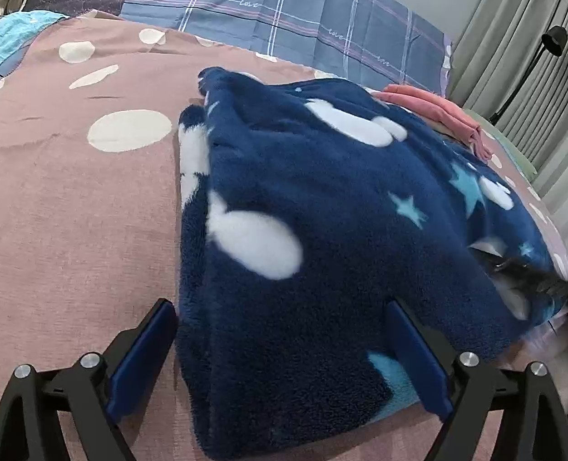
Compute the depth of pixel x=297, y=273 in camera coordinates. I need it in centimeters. Pixel x=297, y=273 sits 9.7 cm from the camera.
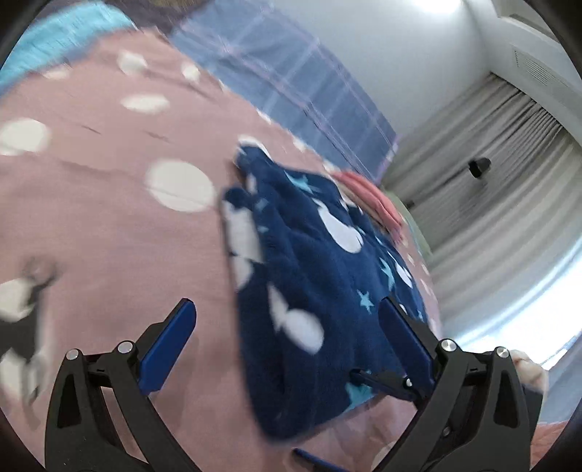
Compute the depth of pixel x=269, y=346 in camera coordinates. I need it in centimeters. Pixel x=269, y=346 sits 13.4 cm from the camera.
